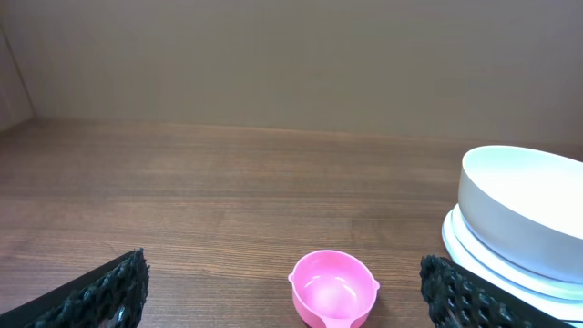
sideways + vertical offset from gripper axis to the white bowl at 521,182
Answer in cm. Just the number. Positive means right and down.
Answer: [+28.0, +10.4]
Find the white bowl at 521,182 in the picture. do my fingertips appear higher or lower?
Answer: lower
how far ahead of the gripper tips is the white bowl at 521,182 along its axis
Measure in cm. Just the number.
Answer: 24.1
